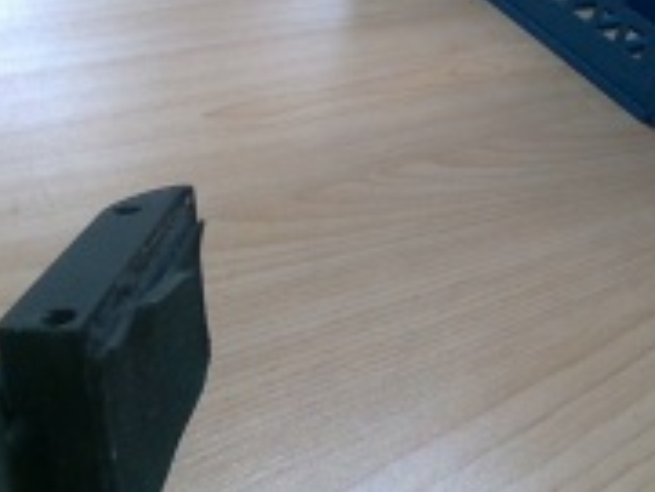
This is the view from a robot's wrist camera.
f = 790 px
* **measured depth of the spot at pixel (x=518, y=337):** 25 cm
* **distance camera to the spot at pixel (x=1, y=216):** 26 cm
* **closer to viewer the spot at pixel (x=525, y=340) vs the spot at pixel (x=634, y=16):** The spot at pixel (x=525, y=340)
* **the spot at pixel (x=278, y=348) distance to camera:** 24 cm
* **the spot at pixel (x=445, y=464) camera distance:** 22 cm
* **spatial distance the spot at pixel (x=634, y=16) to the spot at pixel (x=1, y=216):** 29 cm
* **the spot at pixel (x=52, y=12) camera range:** 35 cm
